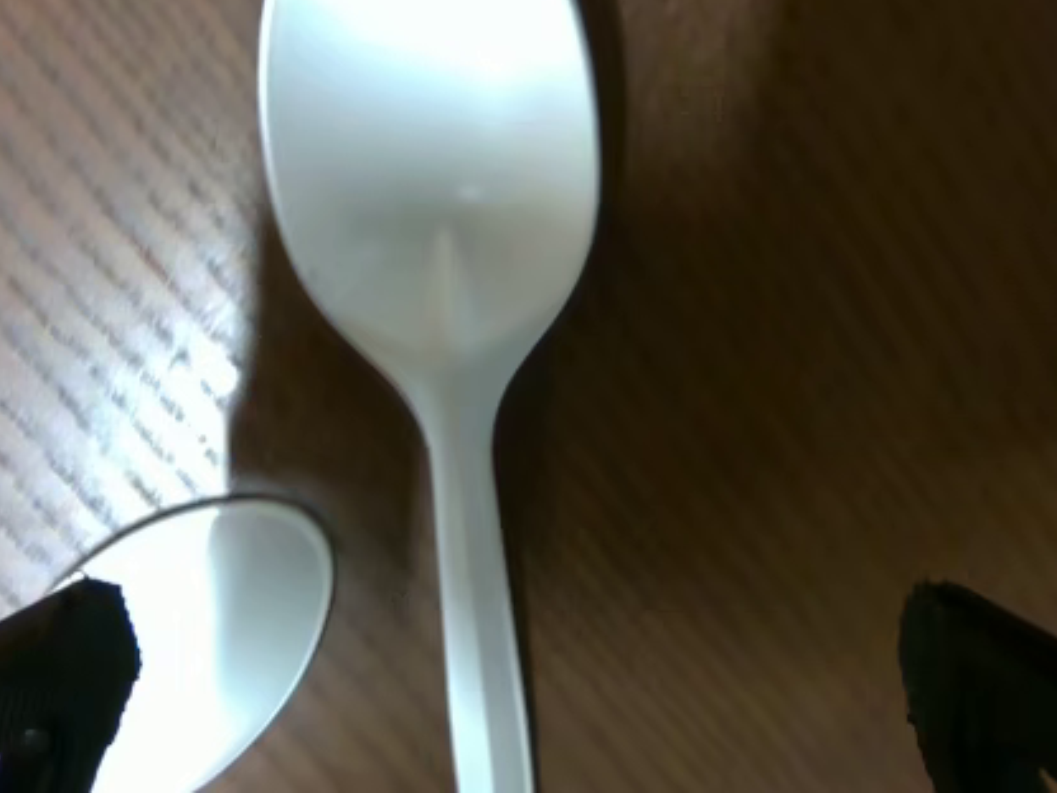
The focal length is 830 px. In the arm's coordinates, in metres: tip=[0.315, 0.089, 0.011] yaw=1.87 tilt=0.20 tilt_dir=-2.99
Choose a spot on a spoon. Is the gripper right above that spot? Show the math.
Spoon: at (425, 59)
Where the gripper would land: (496, 535)
Offset right in the picture ≈ -0.009 m
Offset up in the picture ≈ 0.063 m
Picture right, in the arm's axes = (cos(yaw), sin(yaw)) = (cos(1.87), sin(1.87)) = (-0.295, 0.956)
Picture up, in the arm's axes = (-sin(yaw), cos(yaw)) = (-0.956, -0.295)
Move = offset right × picture right + offset up × picture up = -0.009 × (-0.295, 0.956) + 0.063 × (-0.956, -0.295) = (-0.058, -0.027) m
New position = tip + move = (0.315, 0.089) + (-0.058, -0.027) = (0.257, 0.062) m
Length of the move = √((-0.058)² + (-0.027)²) = 0.064 m
Lined up (within 0.02 m)? 0.064 ≥ 0.02, so no
